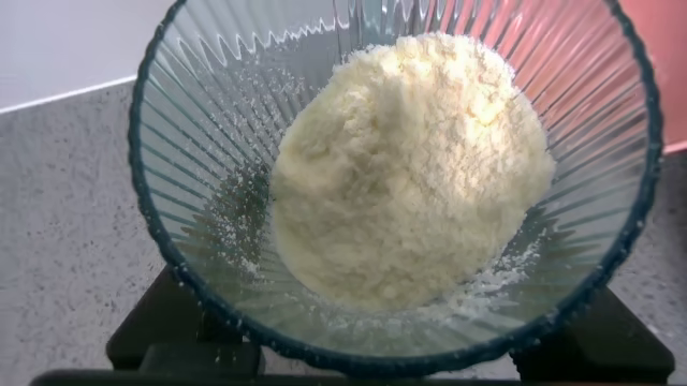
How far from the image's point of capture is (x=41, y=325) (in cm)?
26.2

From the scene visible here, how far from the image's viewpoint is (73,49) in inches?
11.98

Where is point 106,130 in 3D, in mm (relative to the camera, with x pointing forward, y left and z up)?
(319, 213, 57)

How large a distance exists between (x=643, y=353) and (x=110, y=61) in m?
0.40

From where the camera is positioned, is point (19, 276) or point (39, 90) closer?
point (19, 276)

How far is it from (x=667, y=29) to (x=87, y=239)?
0.42 m

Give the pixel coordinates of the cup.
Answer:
(193,161)

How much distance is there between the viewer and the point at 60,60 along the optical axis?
312 millimetres

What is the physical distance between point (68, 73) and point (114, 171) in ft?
0.38

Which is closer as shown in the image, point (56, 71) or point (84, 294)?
point (84, 294)

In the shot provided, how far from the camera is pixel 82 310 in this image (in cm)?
26.0

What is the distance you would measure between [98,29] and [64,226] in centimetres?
16.9

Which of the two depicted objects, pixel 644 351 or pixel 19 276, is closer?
pixel 644 351

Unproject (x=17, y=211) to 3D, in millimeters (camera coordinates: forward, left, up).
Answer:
(304, 282, -18)

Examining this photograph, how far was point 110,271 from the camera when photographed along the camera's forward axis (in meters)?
0.27

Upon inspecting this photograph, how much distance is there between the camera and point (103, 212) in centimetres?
28.8

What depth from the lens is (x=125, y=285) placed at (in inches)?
10.28

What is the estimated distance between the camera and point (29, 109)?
0.35 m
